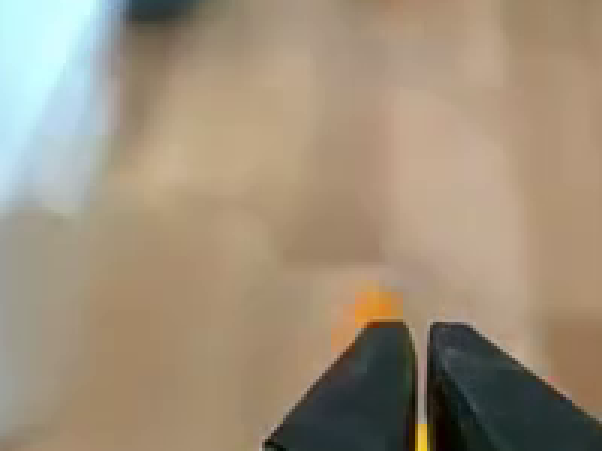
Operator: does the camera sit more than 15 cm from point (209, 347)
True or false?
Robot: True
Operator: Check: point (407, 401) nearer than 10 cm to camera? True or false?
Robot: True
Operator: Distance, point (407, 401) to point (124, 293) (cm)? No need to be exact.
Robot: Around 23 cm
